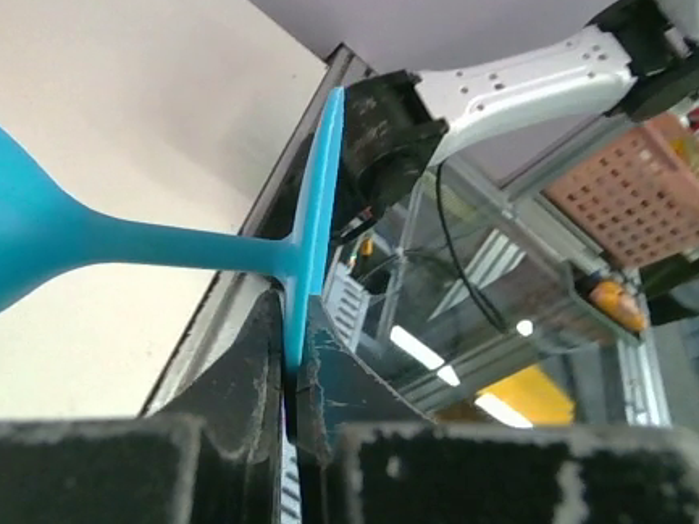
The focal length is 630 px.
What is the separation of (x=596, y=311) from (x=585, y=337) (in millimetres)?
50

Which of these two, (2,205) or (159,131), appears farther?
(159,131)

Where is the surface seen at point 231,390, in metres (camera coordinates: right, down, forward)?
(-0.017, 0.018, 0.089)

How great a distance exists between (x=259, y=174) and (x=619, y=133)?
1.497 feet

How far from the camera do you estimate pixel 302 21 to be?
0.775 metres

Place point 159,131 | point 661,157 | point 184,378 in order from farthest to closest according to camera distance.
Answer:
1. point 661,157
2. point 159,131
3. point 184,378

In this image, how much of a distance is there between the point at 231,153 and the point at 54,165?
16.6 cm

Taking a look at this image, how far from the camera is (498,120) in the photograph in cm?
49.5

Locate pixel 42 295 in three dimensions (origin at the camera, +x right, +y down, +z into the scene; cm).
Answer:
(-18.7, 2.1, 36.9)

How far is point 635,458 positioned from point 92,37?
566mm

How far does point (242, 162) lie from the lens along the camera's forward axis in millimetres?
553

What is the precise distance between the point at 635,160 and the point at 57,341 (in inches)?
30.00

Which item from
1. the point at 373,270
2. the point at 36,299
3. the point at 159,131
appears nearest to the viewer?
the point at 36,299

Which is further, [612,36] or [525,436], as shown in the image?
[612,36]

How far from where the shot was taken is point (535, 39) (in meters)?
0.743

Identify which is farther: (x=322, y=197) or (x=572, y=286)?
(x=572, y=286)

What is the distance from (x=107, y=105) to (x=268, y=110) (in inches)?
7.06

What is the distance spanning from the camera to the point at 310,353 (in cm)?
10.5

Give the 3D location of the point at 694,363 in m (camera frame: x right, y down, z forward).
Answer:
(1.762, 0.517, 3.370)

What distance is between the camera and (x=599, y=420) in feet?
2.360

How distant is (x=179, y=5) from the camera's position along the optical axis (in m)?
0.613

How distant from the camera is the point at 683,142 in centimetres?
92.7

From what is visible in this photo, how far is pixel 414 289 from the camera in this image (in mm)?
621
